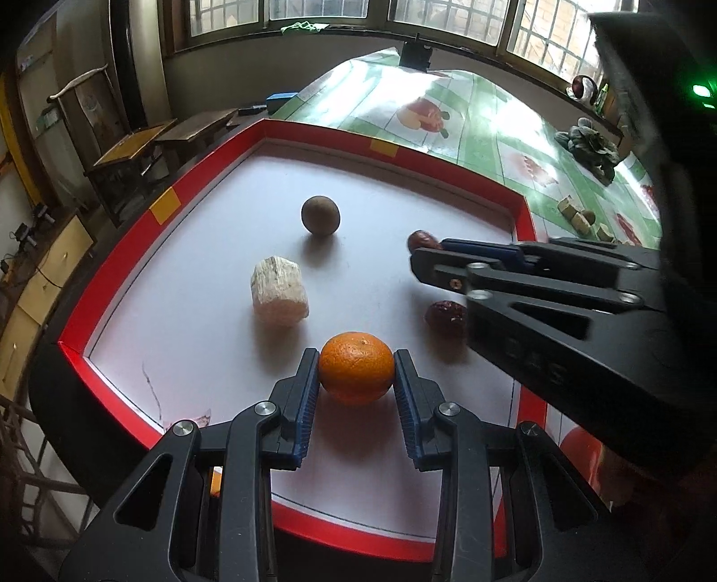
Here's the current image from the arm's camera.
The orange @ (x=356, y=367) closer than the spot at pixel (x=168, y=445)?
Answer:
Nope.
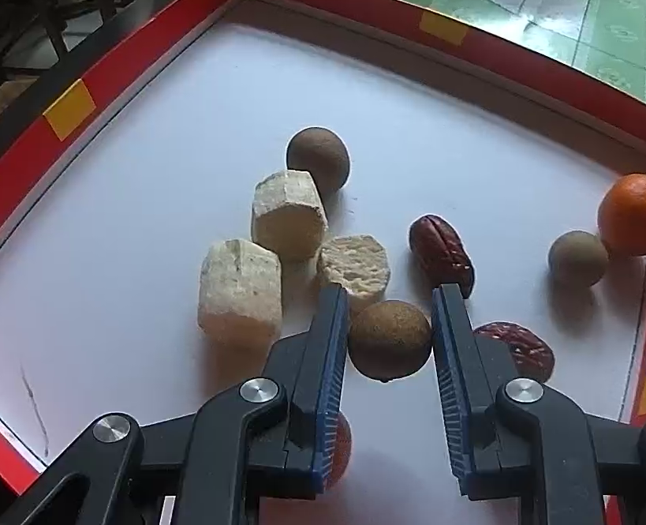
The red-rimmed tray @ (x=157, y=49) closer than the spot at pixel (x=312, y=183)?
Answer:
Nope.
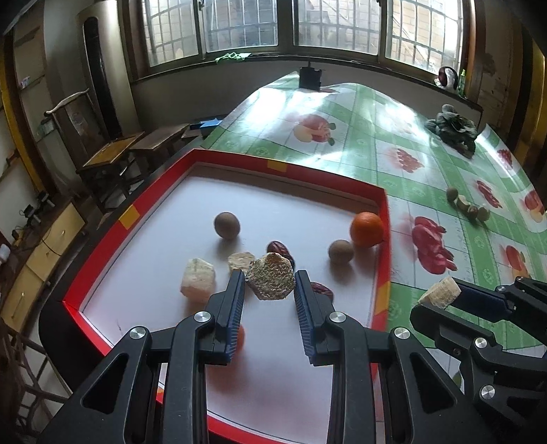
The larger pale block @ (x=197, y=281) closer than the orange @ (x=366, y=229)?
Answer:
Yep.
